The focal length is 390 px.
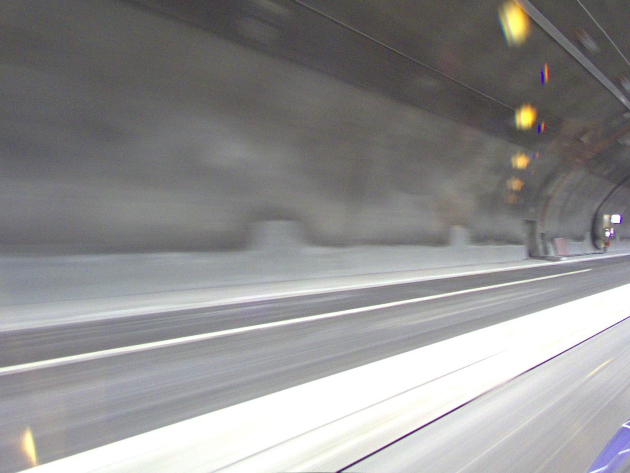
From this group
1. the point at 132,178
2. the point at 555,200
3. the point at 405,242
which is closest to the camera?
the point at 132,178

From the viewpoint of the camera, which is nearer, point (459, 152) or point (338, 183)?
point (338, 183)

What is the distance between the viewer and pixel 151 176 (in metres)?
8.90

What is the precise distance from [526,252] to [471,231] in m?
5.83

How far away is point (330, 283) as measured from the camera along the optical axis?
1079 centimetres

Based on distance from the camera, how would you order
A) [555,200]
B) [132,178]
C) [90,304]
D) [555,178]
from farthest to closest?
1. [555,200]
2. [555,178]
3. [132,178]
4. [90,304]

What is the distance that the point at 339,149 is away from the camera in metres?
12.0

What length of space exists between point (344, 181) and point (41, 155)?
7.97 m

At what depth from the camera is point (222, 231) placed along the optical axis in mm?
10078

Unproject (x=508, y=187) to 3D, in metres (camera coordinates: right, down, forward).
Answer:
(9.76, -2.39, 19.45)

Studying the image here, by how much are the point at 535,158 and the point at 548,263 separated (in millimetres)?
5179

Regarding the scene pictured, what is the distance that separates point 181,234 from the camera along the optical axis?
30.8ft

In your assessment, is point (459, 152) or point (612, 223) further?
point (612, 223)

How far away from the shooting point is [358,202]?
43.3 ft

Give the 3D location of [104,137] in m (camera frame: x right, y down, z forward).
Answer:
(-4.33, -1.96, 8.12)

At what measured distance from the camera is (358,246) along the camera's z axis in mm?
13197

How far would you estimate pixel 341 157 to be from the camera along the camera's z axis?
12.1 meters

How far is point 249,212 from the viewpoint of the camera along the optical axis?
417 inches

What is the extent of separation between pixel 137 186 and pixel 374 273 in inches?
297

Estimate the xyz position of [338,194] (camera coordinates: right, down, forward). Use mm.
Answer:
(742, -1294, 12538)

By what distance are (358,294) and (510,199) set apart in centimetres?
1453

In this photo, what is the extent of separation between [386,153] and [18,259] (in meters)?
10.3

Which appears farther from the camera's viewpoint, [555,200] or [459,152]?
[555,200]
